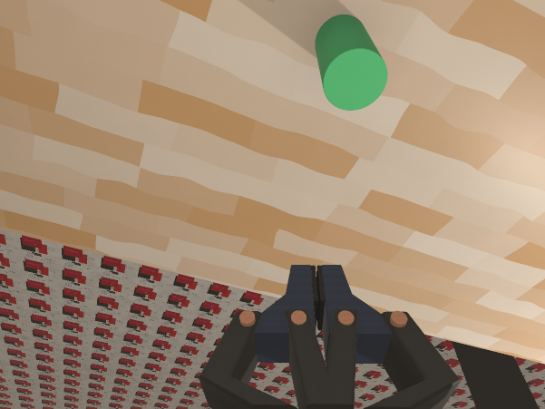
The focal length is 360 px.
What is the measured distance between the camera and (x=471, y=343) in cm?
50.5

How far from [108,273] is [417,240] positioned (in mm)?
1760

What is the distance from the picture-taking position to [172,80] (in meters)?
0.26

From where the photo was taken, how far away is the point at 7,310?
2.05 metres

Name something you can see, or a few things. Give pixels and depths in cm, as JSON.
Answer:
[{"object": "cylinder", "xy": [349, 63], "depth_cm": 18.8}]

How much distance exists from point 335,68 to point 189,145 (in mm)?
151

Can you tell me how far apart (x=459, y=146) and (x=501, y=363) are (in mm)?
1701

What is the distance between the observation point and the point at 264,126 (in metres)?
0.28

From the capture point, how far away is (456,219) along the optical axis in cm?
34.8

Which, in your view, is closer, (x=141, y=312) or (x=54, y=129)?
(x=54, y=129)

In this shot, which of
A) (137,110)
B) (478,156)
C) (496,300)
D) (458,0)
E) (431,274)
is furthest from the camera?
(496,300)

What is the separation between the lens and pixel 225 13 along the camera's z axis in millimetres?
231

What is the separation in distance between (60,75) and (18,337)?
105.18 inches

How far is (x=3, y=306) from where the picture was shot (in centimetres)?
202.6

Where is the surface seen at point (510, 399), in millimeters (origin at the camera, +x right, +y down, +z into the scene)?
(958, 785, 1441)

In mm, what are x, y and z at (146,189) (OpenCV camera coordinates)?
(-117, -13, 330)

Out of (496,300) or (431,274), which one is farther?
(496,300)

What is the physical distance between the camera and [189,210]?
13.65 inches
